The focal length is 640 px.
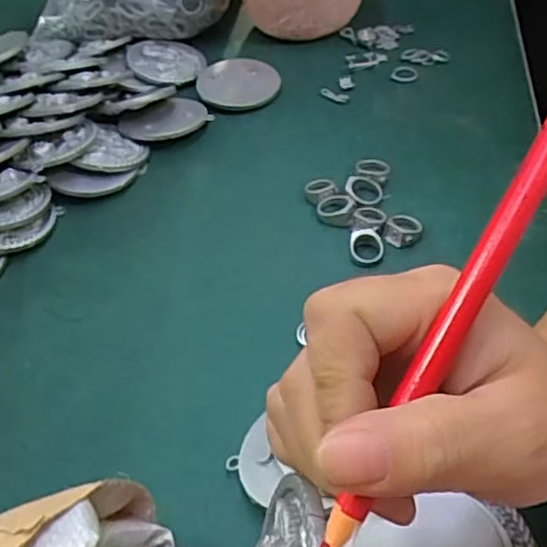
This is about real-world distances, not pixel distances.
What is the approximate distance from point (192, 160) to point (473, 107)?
238 millimetres

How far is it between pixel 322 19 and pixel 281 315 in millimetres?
354

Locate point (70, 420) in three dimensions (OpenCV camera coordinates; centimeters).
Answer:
(-11.5, 8.3, 35.9)

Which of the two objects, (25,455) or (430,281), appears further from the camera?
(25,455)

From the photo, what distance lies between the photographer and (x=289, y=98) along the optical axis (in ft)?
1.813

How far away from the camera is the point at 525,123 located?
0.510 meters

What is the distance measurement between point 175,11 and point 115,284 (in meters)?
0.293

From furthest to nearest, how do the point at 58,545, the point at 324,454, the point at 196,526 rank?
the point at 196,526
the point at 58,545
the point at 324,454

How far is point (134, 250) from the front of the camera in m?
0.446

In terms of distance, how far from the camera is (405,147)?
0.500 metres

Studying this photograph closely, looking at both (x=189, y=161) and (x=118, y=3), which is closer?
(x=189, y=161)

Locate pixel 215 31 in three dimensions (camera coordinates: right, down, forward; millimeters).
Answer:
(-58, -243, 628)

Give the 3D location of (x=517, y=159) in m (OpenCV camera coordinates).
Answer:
(0.185, -0.087, 0.489)

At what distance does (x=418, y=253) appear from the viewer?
42.6 cm

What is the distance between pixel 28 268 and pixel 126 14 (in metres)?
0.288

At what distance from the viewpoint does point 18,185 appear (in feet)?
1.442

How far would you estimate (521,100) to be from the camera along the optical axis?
0.525 m

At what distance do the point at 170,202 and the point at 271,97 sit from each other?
14.6 centimetres

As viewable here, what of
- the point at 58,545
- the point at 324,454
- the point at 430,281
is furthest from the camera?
the point at 58,545

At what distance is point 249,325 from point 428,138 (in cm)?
22.5

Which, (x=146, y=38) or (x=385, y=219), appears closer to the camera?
(x=385, y=219)

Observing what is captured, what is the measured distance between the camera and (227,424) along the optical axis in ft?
1.151

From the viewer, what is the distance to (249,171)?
1.605 feet
